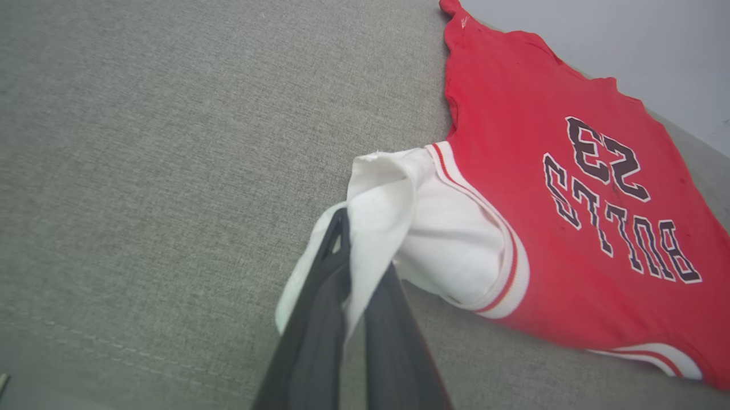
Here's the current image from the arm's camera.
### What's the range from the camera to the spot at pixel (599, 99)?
approximately 323 millimetres

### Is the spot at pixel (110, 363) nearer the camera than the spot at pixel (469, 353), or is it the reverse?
the spot at pixel (110, 363)

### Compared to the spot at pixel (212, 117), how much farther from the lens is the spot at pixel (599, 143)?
approximately 103 millimetres

